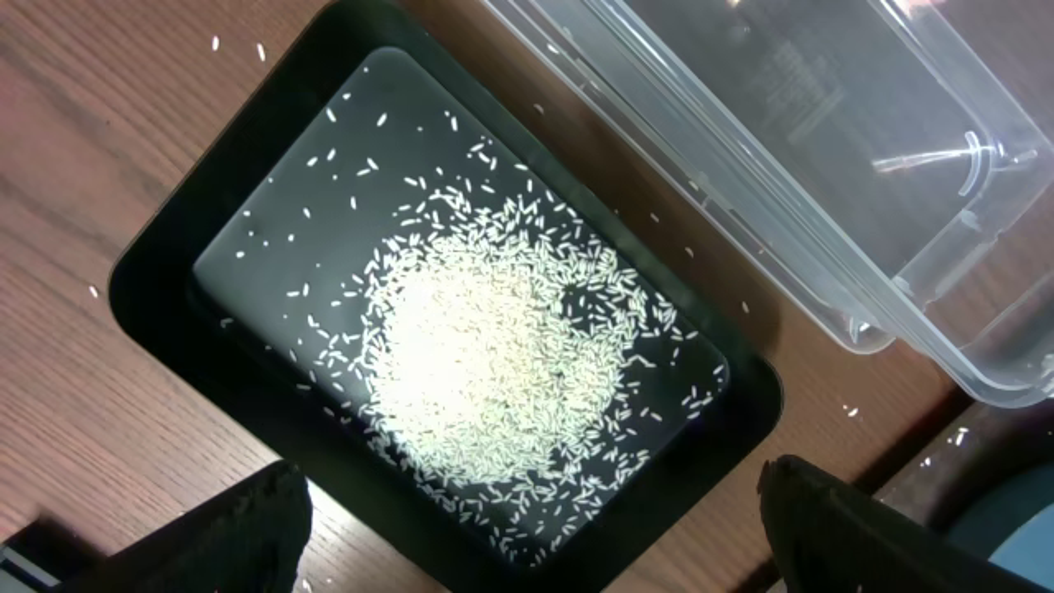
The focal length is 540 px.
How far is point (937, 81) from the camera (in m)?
0.26
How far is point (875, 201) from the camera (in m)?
0.27
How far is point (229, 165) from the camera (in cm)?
23.7
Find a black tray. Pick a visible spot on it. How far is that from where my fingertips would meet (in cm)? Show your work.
Where the fingertips would meet: at (525, 486), depth ≈ 9.5 cm
Black tray: at (155, 295), depth ≈ 25.5 cm
Forward = object depth − fingertip depth = 25.5 − 9.5 = 16.0 cm
Right of the fingertips ≈ -18.0 cm
Down from the fingertips ≈ -3.4 cm
Straight-line distance = √(forward² + right² + down²) = √(16.0² + (-18.0)² + (-3.4)²) = 24.3 cm
